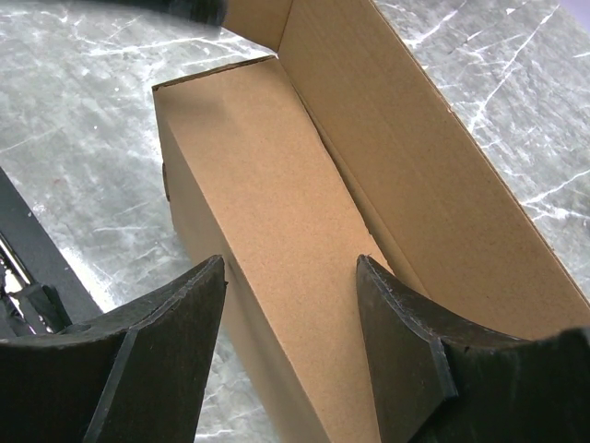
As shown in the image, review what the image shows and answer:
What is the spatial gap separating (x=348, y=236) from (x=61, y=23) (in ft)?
1.262

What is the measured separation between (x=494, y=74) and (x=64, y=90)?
1.591 ft

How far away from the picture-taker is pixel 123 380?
6.6 cm

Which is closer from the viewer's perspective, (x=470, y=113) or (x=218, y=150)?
(x=218, y=150)

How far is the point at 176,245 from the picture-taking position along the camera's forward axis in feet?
1.029

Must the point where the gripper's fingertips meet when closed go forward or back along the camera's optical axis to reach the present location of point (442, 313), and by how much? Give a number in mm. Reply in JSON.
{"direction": "back", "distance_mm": 62}

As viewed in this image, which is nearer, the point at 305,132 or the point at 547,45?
the point at 305,132

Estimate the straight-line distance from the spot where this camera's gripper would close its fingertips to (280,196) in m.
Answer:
0.028

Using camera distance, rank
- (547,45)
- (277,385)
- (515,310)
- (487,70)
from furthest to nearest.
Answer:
1. (547,45)
2. (487,70)
3. (277,385)
4. (515,310)

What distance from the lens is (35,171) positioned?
0.309 m

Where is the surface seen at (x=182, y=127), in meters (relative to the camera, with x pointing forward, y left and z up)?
(0.147, 0.049, 0.037)

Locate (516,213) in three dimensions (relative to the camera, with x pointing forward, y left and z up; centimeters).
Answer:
(10.1, -6.0, 0.2)

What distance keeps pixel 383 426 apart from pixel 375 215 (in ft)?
0.266

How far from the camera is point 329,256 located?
147 mm

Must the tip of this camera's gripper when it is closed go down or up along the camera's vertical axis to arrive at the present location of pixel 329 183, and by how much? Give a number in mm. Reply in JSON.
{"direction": "up", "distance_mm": 34}

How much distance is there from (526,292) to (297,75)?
0.404 ft

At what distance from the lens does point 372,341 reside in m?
0.113

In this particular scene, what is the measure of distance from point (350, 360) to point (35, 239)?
28.9 cm

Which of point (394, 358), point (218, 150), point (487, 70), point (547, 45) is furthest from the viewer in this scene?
point (547, 45)

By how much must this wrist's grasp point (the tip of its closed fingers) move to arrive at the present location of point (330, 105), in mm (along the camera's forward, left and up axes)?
(1, -17, 66)

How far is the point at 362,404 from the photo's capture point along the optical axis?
13.0cm

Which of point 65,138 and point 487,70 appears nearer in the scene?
point 65,138

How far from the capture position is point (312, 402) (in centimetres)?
12.7

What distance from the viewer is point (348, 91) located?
0.138 meters

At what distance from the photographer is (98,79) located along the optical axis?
34.5 centimetres

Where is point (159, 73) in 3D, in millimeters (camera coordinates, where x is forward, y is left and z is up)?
(360, 143, 146)

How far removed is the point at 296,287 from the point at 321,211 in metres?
0.034
